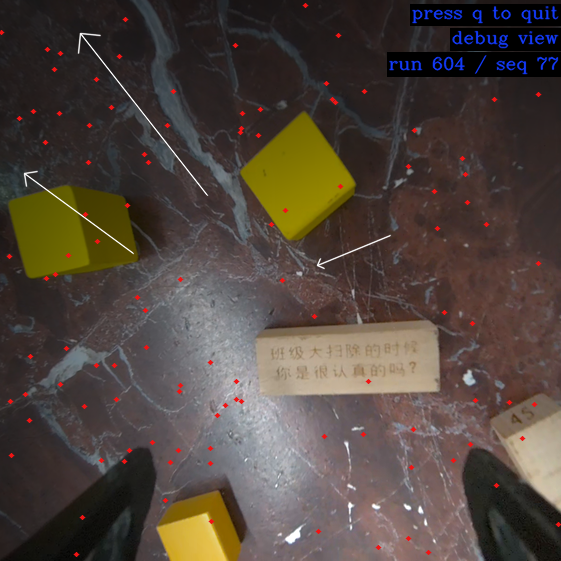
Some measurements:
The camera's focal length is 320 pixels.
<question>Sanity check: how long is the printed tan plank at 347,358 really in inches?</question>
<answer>3.0 inches</answer>
